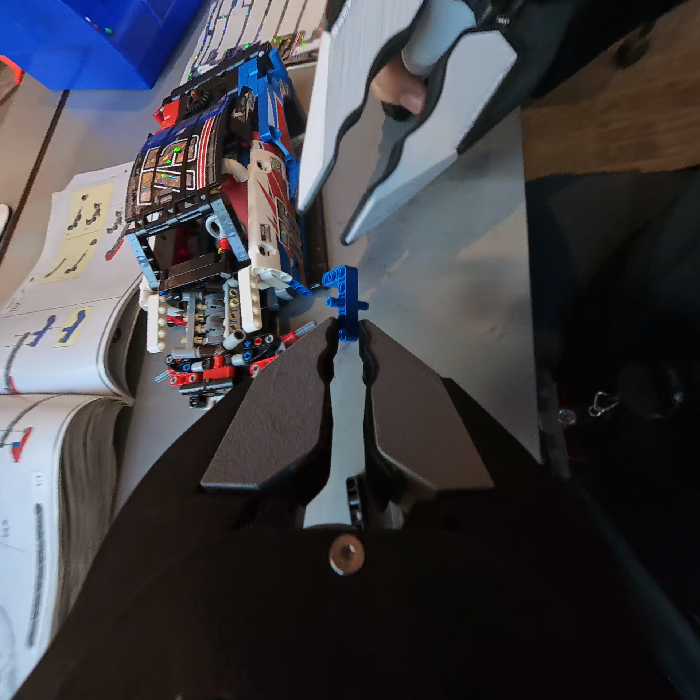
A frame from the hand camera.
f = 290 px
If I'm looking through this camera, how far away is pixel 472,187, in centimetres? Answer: Somewhere near 18.9 centimetres.
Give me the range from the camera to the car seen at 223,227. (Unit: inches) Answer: It's 6.6 inches away.
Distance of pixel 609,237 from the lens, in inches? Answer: The camera is 9.2 inches from pixel 609,237.
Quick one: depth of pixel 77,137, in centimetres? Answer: That's 38.9 centimetres.
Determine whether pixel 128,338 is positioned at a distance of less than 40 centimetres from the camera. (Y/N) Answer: Y
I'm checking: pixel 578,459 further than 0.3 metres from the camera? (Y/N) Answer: N
